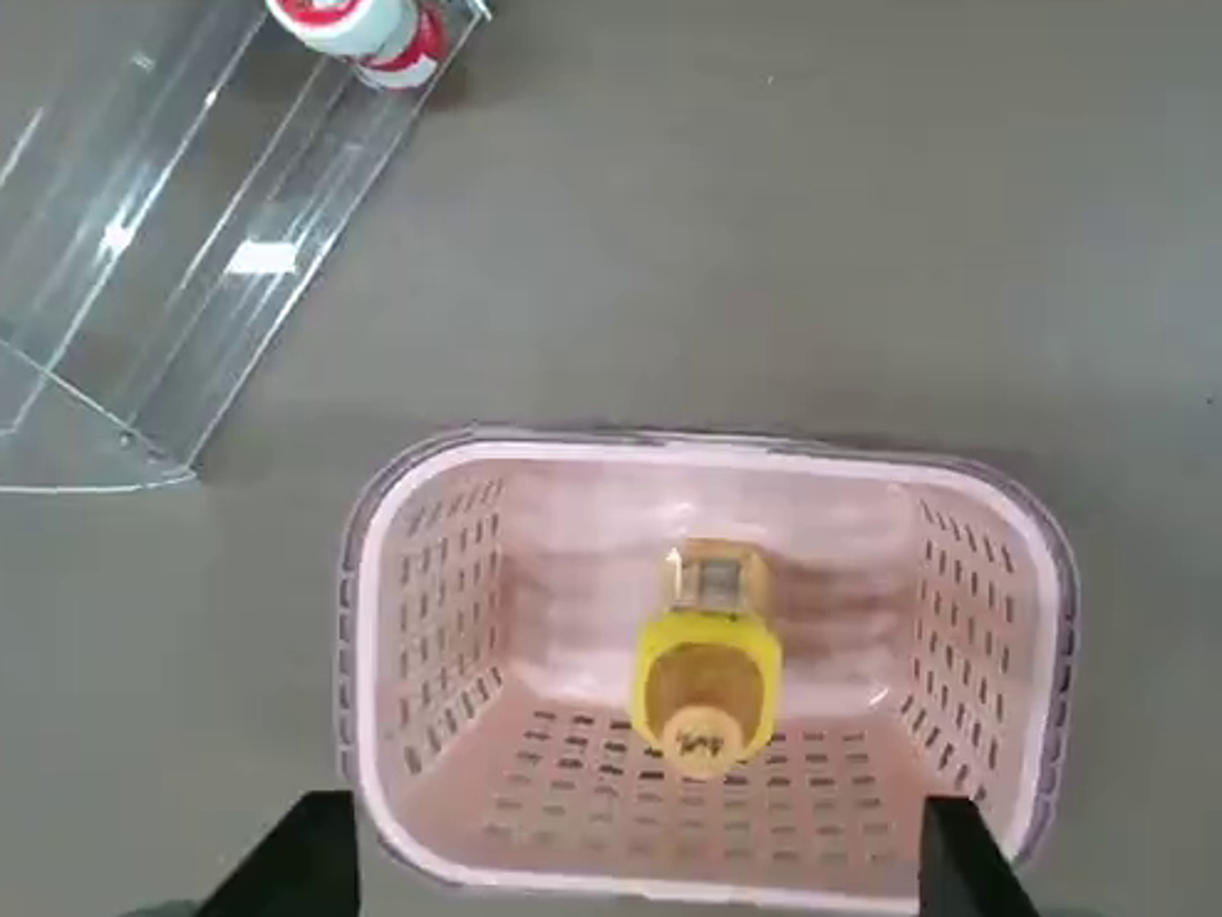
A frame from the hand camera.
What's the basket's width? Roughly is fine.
Approx. 202mm.

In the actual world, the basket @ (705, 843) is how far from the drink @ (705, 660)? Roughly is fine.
Approx. 118mm.

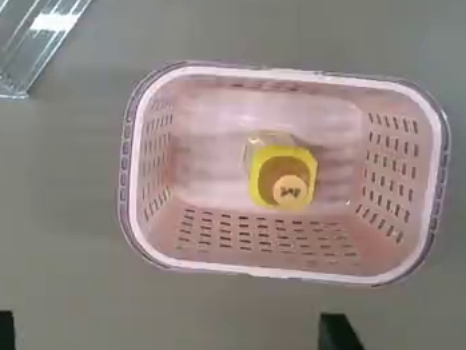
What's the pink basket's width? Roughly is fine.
Approx. 199mm.

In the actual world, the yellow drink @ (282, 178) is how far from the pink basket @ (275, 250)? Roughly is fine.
Approx. 145mm.

